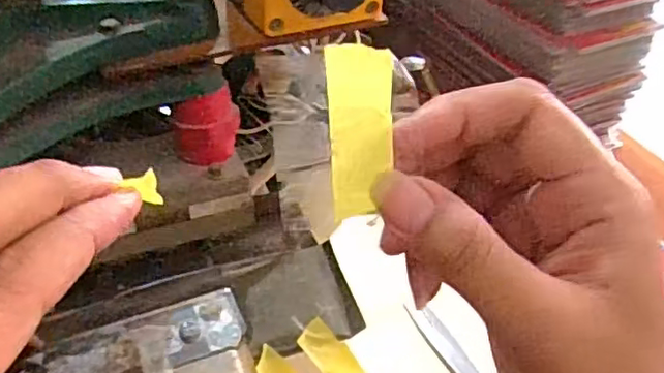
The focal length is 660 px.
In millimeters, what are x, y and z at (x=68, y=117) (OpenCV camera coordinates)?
(-127, -33, 321)

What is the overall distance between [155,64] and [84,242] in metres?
0.182

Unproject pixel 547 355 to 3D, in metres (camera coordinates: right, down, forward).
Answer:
(0.067, 0.053, 0.206)

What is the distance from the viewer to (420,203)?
8.32 inches

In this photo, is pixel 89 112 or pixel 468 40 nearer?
pixel 89 112

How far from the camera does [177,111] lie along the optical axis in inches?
14.10

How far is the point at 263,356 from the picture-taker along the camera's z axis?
363 mm

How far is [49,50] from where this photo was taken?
0.306 m

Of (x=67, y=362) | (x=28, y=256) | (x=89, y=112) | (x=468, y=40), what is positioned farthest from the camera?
(x=468, y=40)

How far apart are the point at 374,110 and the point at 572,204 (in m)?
0.072

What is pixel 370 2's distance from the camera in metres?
0.367

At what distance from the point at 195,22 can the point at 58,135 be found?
0.295ft

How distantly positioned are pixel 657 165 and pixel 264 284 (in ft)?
1.594

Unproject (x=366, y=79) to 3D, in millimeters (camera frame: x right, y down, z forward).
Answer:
(10, -32, 199)

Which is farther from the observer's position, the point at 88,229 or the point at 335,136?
the point at 335,136

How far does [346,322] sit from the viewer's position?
386mm

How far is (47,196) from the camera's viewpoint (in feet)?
0.567

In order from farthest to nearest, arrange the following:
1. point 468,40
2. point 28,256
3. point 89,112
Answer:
point 468,40 → point 89,112 → point 28,256

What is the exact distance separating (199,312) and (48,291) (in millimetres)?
64

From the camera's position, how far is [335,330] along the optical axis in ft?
1.258

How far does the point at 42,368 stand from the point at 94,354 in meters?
0.015

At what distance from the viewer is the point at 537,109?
0.216 m

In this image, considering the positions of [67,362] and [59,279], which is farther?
[67,362]
